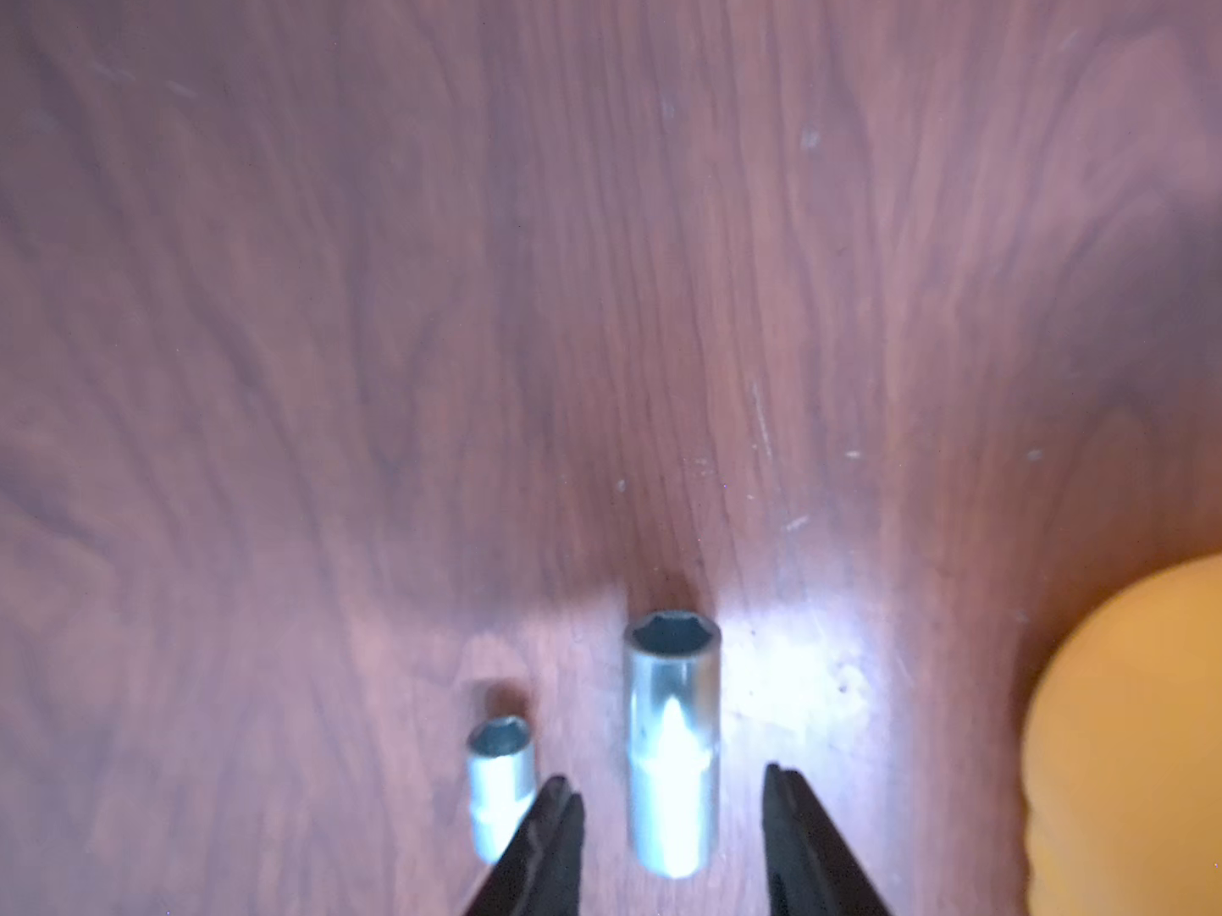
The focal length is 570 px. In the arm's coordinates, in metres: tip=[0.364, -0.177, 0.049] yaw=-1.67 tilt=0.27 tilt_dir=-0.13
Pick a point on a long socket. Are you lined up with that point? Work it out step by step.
Long socket: at (672, 736)
Going straight down, the gripper lands at: (679, 725)
Offset right in the image ≈ -0.002 m
Offset up in the image ≈ -0.002 m
Image right, in the arm's axes = (cos(yaw), sin(yaw)) = (cos(-1.67), sin(-1.67)) = (-0.099, -0.995)
Image up, in the arm's axes = (-sin(yaw), cos(yaw)) = (0.995, -0.099)
Move = offset right × image right + offset up × image up = -0.002 × (-0.099, -0.995) + (-0.002) × (0.995, -0.099) = (-0.002, 0.002) m
Goal = tip + move = (0.364, -0.177) + (-0.002, 0.002) = (0.362, -0.175) m
Length of the move = √((-0.002)² + 0.002²) = 0.003 m
Lined up (within 0.02 m)? 0.003 < 0.02, so yes
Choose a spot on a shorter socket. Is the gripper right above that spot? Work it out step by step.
Shorter socket: at (500, 779)
Going straight down, the gripper lands at: (679, 725)
Offset right in the image ≈ -0.037 m
Offset up in the image ≈ -0.015 m
Image right, in the arm's axes = (cos(yaw), sin(yaw)) = (cos(-1.67), sin(-1.67)) = (-0.099, -0.995)
Image up, in the arm's axes = (-sin(yaw), cos(yaw)) = (0.995, -0.099)
Move = offset right × image right + offset up × image up = -0.037 × (-0.099, -0.995) + (-0.015) × (0.995, -0.099) = (-0.011, 0.038) m
Goal = tip + move = (0.364, -0.177) + (-0.011, 0.038) = (0.353, -0.139) m
Length of the move = √((-0.011)² + 0.038²) = 0.040 m
Lined up (within 0.02 m)? 0.040 ≥ 0.02, so no
